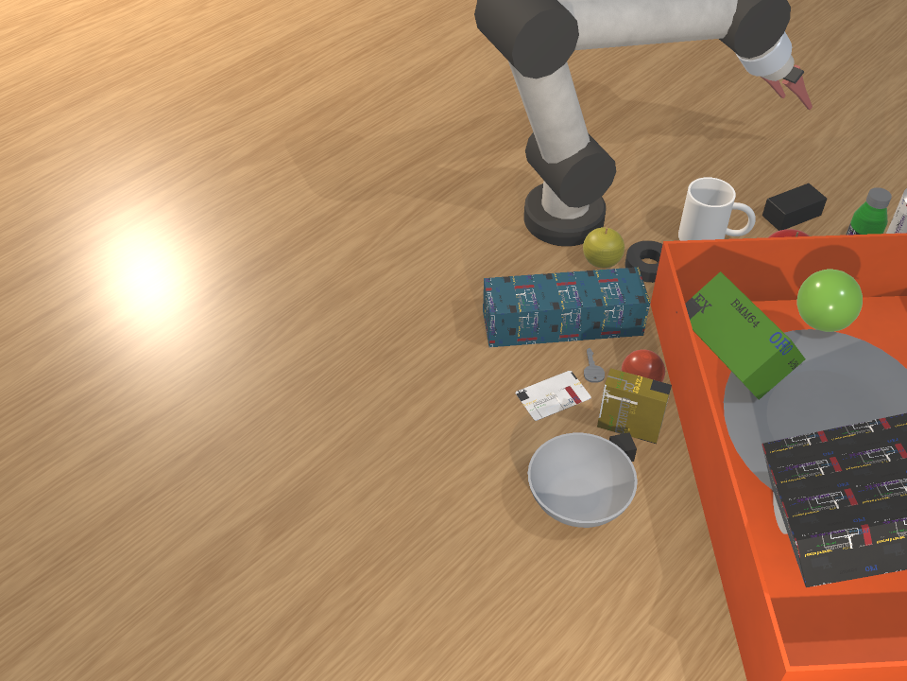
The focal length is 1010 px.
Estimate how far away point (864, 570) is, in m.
0.954
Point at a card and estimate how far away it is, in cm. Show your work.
Location: (553, 395)
Opposite edges: (525, 406), (580, 384)
Size in the image = √((580 - 525)² + (406 - 384)²) = 59 px
Real size ≈ 8.2 cm
Depth = focal length · real size / size in the image = 1010 · 8.2 / 59 = 140.4 cm
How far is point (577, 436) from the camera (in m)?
1.224
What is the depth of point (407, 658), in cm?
107.7
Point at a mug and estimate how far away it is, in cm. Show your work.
Location: (710, 217)
Opposite edges: (684, 208), (750, 208)
Size in the image = 750 - 684 = 66 px
Real size ≈ 9.5 cm
Depth = focal length · real size / size in the image = 1010 · 9.5 / 66 = 145.4 cm
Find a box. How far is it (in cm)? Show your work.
Location: (565, 306)
Opposite edges: (483, 313), (650, 300)
Size in the image = √((650 - 483)² + (313 - 300)²) = 168 px
Real size ≈ 22.4 cm
Depth = focal length · real size / size in the image = 1010 · 22.4 / 168 = 134.7 cm
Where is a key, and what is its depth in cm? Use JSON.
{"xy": [593, 370], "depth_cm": 134.7}
